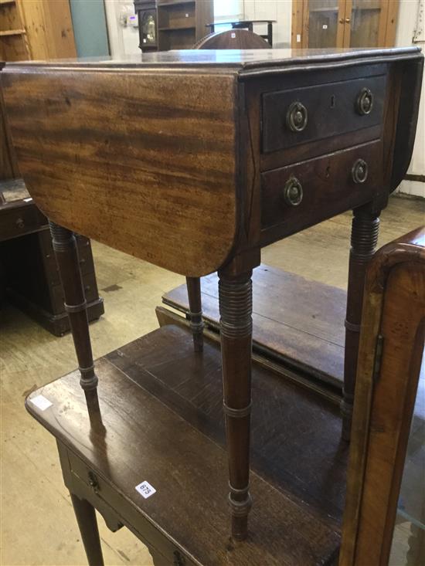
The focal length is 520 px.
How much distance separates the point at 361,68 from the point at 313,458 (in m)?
0.69

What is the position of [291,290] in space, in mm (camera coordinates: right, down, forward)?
(261, 25, 1709)

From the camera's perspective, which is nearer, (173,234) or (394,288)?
(394,288)

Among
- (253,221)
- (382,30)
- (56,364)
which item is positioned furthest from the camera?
(382,30)

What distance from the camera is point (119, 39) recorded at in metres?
5.45

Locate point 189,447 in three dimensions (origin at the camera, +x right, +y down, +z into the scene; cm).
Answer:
(-5, 33, 103)

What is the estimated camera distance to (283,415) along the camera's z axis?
1112mm

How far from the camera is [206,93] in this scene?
1.85ft

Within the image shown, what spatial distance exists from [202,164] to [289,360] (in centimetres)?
76

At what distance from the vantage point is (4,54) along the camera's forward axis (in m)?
5.27

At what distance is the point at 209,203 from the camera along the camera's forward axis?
2.01ft

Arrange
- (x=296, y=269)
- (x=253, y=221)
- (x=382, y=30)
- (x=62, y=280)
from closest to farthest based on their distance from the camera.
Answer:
(x=253, y=221) → (x=62, y=280) → (x=296, y=269) → (x=382, y=30)

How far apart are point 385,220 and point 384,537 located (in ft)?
10.7

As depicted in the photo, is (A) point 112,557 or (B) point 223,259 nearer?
(B) point 223,259

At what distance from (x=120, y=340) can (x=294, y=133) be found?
1863 mm

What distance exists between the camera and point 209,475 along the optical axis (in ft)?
3.15

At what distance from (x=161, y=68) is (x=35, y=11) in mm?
4557

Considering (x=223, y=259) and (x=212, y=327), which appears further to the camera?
(x=212, y=327)

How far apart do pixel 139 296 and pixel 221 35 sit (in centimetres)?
170

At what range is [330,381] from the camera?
1173 millimetres

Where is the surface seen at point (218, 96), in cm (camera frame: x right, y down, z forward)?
(1, -20, 55)

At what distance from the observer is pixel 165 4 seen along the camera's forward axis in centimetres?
439

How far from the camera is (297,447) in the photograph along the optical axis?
3.34 ft
